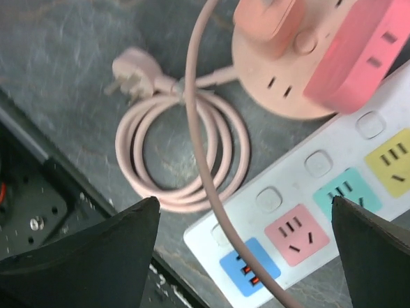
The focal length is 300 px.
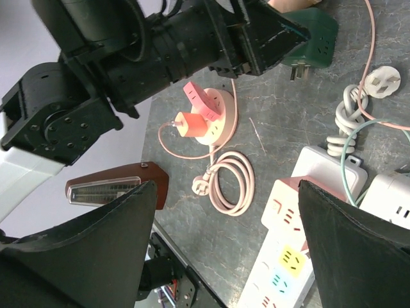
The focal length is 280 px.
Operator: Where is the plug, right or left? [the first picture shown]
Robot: left
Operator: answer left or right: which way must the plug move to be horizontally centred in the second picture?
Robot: left
